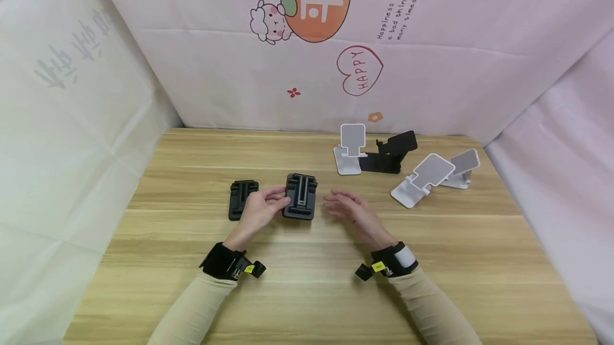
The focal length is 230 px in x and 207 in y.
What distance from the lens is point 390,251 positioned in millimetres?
424

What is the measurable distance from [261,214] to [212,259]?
115 mm

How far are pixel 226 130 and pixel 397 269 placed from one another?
2.087ft

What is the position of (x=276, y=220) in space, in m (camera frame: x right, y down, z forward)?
(-0.060, 0.135, 0.566)

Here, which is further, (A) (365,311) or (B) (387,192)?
(B) (387,192)

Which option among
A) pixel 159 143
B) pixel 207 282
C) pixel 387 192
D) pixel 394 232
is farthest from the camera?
pixel 159 143

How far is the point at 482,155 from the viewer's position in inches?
28.46

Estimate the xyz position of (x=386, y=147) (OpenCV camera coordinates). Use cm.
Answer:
(23.3, -7.4, 62.1)

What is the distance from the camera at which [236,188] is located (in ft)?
1.91

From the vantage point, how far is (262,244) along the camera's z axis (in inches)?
20.52

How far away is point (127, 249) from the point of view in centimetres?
50.3

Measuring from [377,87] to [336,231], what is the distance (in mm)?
425

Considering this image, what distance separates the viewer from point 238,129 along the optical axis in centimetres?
75.5

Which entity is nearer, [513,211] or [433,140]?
[513,211]

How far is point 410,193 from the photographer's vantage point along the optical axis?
611 millimetres

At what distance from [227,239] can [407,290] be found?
0.34 meters

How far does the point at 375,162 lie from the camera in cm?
64.1

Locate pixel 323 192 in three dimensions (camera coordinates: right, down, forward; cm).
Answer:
(5.9, 6.0, 60.1)

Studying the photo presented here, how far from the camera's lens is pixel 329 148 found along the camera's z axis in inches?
27.39

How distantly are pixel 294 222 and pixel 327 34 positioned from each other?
476 mm

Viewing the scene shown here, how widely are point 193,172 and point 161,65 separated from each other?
0.31 metres

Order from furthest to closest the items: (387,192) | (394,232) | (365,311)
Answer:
1. (387,192)
2. (394,232)
3. (365,311)

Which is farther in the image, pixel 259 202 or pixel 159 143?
pixel 159 143
